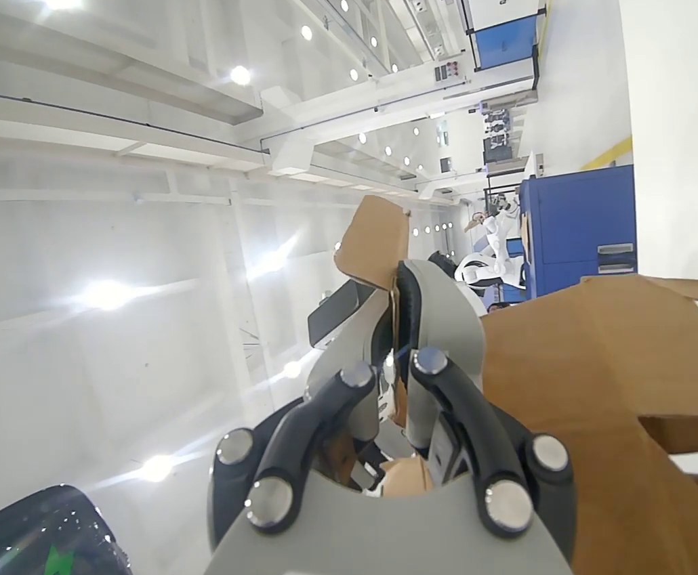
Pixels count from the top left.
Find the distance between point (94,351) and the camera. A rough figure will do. Close to 10 ft.
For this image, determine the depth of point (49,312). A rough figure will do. It's roughly 9 ft from the lens.
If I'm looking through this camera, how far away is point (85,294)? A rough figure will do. I'd say 10 ft.
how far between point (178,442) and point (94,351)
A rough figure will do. About 4 ft.
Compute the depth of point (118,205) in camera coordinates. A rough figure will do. 11 ft from the camera.
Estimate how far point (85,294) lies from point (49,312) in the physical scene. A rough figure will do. Estimated: 1 ft.
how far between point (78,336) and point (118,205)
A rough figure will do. It's about 4 ft.
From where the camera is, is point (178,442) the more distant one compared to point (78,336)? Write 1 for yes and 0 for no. 1
